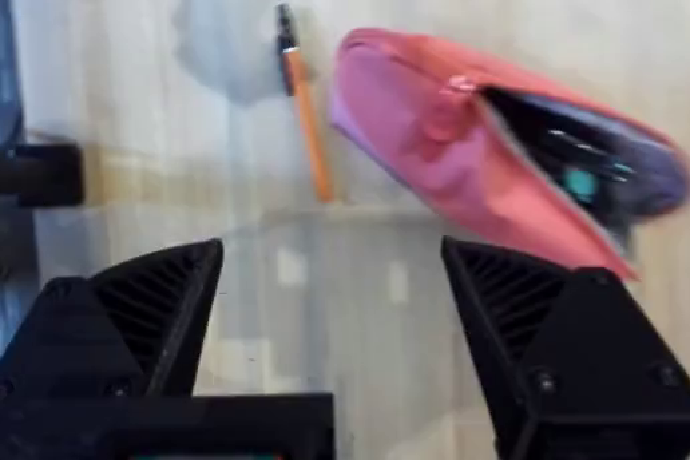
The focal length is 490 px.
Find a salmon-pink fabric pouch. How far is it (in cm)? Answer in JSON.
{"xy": [417, 110], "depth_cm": 29.1}
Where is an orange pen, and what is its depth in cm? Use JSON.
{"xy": [292, 64], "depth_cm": 35.4}
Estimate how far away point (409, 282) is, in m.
0.369
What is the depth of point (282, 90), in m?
0.363
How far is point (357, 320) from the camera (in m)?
0.371
